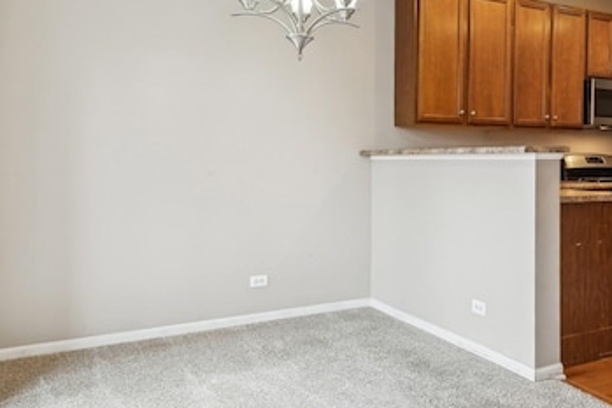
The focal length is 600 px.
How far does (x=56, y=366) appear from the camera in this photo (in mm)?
3413

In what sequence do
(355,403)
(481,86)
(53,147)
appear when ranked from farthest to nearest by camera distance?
(481,86) → (53,147) → (355,403)

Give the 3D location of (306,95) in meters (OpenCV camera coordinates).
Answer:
(0.01, -0.75, 4.17)

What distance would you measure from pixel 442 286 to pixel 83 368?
2.01m

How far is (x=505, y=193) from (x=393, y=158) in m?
1.19

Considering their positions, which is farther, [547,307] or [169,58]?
[169,58]

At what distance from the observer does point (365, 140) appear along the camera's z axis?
438 centimetres

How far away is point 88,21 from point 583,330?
3.27 meters

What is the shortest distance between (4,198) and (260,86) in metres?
1.59

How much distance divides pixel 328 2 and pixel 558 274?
246 centimetres

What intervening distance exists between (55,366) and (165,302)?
0.70 metres

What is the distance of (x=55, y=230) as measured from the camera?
12.0ft

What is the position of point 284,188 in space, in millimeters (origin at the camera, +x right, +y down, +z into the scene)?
(-127, -110, 4153)

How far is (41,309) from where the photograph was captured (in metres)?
3.65

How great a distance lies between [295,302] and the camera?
4.23 m

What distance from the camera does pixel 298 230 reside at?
421 centimetres

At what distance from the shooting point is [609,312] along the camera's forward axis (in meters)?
3.09

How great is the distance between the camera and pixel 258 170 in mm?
4072

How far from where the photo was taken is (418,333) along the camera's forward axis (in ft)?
12.2

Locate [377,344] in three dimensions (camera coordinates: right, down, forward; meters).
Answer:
(0.43, 0.83, 3.52)

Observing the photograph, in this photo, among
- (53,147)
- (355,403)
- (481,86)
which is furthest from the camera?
(481,86)

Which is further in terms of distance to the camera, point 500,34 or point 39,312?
point 500,34
